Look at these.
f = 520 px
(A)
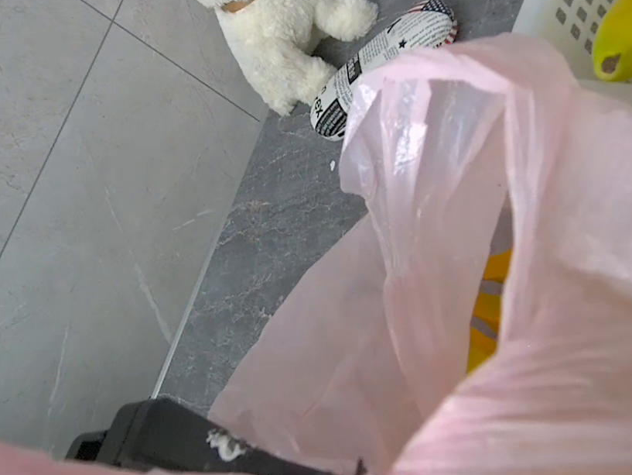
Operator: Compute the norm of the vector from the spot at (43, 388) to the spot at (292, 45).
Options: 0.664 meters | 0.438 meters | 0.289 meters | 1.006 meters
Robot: 0.438 meters
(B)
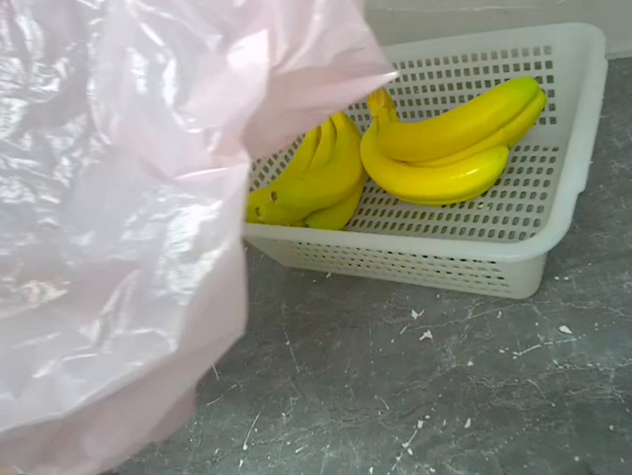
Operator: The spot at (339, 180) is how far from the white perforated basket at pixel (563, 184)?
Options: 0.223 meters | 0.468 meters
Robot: 0.223 meters
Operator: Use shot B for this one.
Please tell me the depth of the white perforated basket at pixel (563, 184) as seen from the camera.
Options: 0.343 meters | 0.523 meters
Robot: 0.343 meters
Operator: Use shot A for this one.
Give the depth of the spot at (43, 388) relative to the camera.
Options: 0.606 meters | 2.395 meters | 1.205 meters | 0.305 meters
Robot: 0.606 meters
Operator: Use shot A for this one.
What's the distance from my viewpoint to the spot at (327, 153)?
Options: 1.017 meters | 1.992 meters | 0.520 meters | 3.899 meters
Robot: 0.520 meters
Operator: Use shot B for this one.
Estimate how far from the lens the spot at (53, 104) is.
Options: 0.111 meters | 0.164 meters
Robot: 0.164 meters
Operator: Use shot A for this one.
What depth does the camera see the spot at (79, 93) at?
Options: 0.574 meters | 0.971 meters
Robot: 0.574 meters
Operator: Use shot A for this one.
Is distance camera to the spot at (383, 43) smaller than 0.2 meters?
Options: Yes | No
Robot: No
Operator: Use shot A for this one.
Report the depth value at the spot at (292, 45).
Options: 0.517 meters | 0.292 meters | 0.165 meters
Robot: 0.517 meters
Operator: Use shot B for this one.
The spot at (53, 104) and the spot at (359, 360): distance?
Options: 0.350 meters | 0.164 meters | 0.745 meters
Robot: 0.350 meters
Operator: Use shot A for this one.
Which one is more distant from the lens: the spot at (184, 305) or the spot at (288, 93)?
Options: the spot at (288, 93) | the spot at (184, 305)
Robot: the spot at (184, 305)
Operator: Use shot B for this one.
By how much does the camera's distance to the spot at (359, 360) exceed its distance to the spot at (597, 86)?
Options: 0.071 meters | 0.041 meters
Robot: 0.071 meters
